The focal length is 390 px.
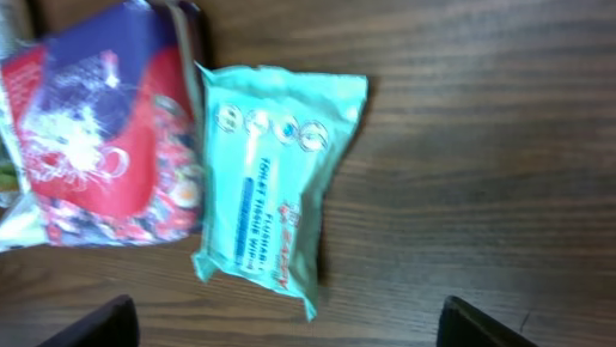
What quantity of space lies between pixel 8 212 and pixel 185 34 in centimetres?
19.0

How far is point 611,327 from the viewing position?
0.569 ft

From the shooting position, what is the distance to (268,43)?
8.18 inches

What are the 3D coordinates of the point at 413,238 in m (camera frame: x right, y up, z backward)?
(0.053, -0.033, -0.200)

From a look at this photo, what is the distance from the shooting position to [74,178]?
0.205m

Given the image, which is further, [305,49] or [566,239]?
[305,49]

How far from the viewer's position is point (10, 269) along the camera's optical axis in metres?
0.369

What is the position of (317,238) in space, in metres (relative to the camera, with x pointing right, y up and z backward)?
(0.005, -0.036, -0.215)

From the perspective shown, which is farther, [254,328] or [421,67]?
[254,328]

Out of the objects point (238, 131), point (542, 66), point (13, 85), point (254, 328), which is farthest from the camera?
point (254, 328)

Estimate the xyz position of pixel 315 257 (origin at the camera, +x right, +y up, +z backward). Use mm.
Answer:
(4, -47, -215)

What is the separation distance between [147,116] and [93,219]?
75mm

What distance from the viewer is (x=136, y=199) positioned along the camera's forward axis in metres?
0.193

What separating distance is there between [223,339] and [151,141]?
15.9cm

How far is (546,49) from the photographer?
0.161 metres

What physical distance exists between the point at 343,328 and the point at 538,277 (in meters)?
0.106

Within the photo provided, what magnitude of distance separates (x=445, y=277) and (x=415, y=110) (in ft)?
0.276

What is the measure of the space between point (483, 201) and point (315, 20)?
11.9 centimetres

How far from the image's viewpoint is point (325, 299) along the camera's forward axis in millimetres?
228

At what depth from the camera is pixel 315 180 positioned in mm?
190

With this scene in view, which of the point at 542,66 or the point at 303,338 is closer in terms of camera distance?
the point at 542,66

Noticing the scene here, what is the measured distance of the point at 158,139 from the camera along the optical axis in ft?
0.600

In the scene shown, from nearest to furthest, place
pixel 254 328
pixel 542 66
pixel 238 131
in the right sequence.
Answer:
pixel 542 66
pixel 238 131
pixel 254 328
